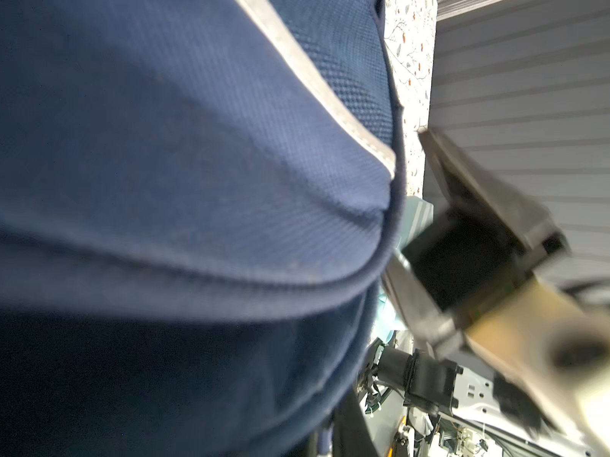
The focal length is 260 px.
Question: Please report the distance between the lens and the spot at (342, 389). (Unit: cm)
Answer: 7.8 centimeters

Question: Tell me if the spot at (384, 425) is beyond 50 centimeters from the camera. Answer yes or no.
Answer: Yes

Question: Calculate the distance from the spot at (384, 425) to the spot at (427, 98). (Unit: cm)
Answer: 74.1 centimeters

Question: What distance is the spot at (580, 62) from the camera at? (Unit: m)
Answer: 0.486 meters

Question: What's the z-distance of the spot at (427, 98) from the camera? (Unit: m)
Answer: 0.611 meters

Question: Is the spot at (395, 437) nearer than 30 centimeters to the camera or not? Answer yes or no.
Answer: No

